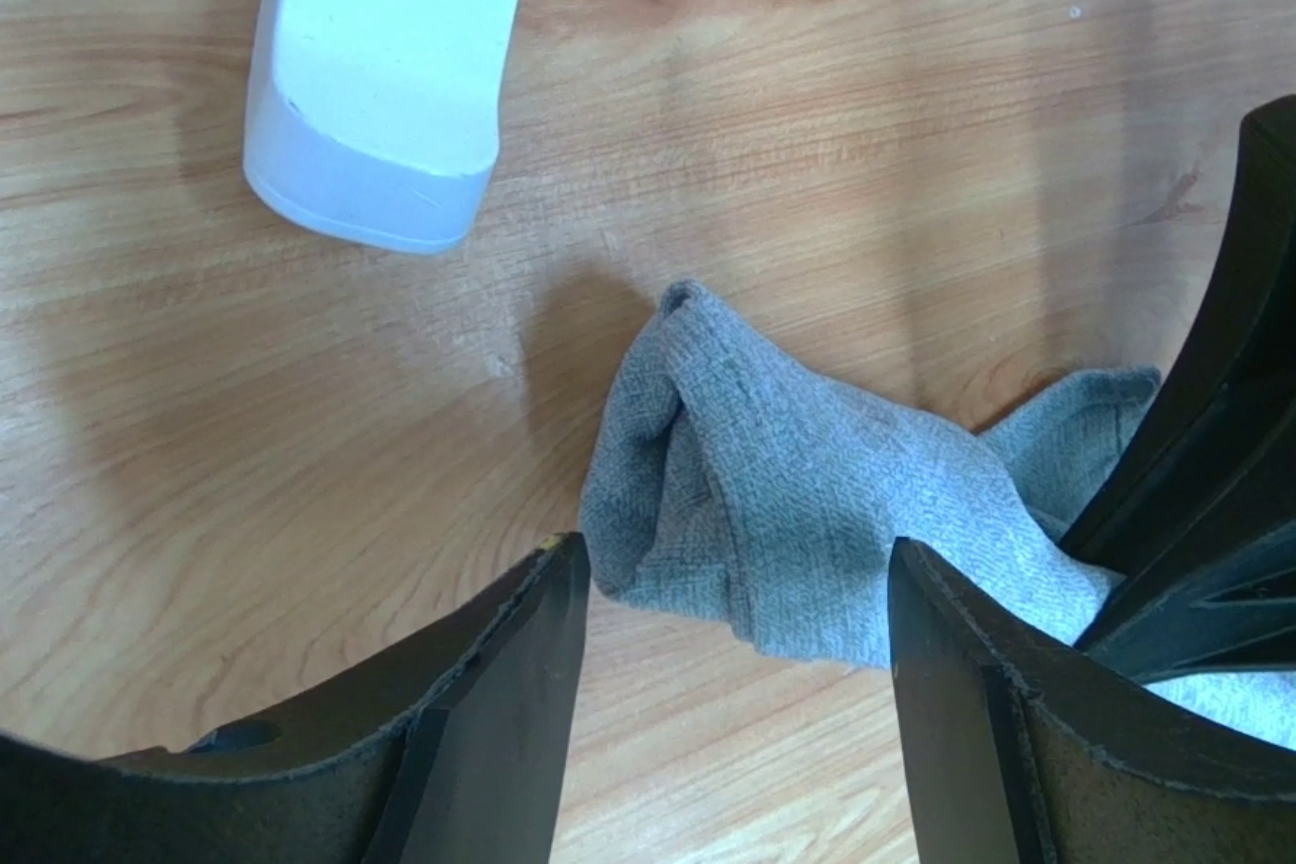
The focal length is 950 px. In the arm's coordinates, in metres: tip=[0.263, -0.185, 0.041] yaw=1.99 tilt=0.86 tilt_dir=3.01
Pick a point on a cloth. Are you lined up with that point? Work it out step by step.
Cloth: at (764, 477)
Spot straight below the gripper: (737, 565)
Offset right in the picture ≈ 0.004 m
Offset up in the picture ≈ 0.015 m
Picture right, in the arm's axes = (cos(yaw), sin(yaw)) = (cos(1.99), sin(1.99)) = (-0.407, 0.913)
Picture up, in the arm's axes = (-sin(yaw), cos(yaw)) = (-0.913, -0.407)
Move = offset right × picture right + offset up × picture up = 0.004 × (-0.407, 0.913) + 0.015 × (-0.913, -0.407) = (-0.015, -0.002) m
New position = tip + move = (0.263, -0.185) + (-0.015, -0.002) = (0.248, -0.187) m
Distance to move = √((-0.015)² + (-0.002)²) = 0.015 m
Lined up (within 0.02 m)? 0.015 < 0.02, so yes
